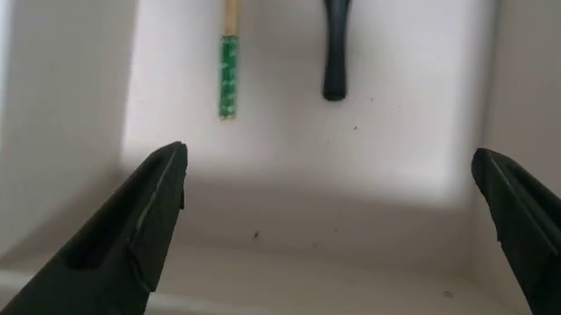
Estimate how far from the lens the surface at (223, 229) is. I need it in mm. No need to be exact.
Roughly 345 millimetres.
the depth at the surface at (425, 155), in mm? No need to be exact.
The camera is 337 millimetres from the surface at (425, 155).
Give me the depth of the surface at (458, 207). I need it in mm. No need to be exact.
I'd say 330 millimetres.
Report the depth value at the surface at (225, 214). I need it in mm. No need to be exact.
Close to 346 millimetres.
